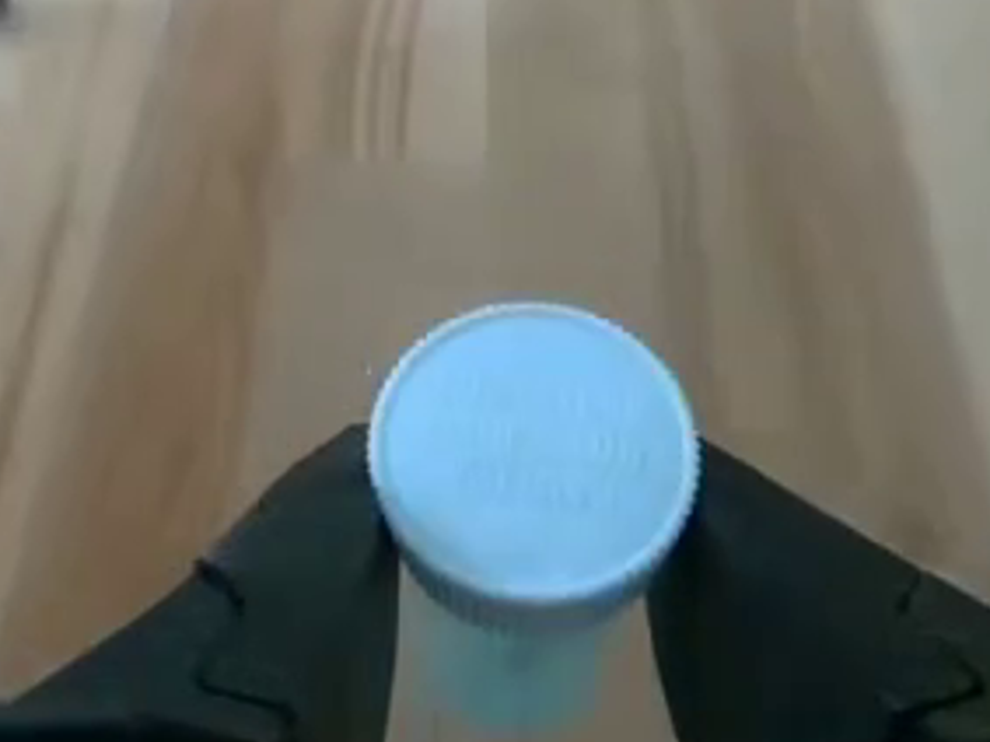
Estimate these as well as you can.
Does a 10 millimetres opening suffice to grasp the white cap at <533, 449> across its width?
no
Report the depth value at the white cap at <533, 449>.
9.1 centimetres
